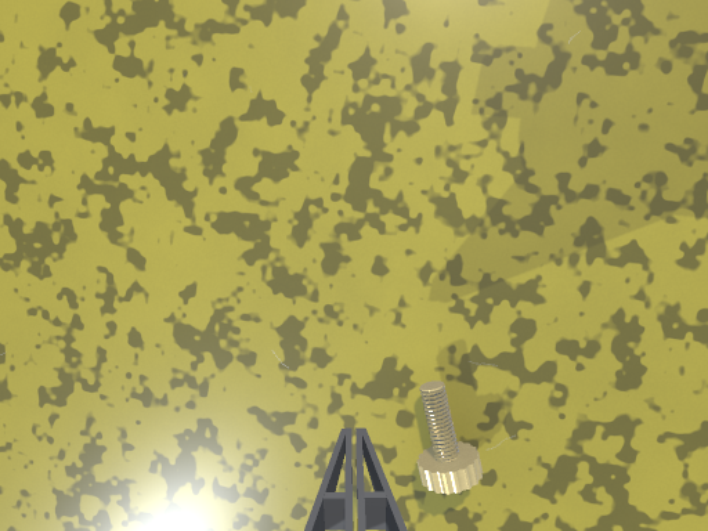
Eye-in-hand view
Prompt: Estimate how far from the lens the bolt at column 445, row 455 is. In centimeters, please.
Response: 14.1 cm.

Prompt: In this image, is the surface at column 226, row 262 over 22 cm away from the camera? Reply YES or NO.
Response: NO.

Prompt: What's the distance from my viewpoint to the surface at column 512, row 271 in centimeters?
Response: 14.7 cm.

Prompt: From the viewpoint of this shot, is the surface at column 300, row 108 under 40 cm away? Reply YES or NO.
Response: YES.

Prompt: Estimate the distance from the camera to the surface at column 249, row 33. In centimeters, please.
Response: 14.9 cm.

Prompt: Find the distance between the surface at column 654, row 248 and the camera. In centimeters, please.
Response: 14.2 cm.

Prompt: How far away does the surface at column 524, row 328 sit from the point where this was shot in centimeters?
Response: 14.8 cm.

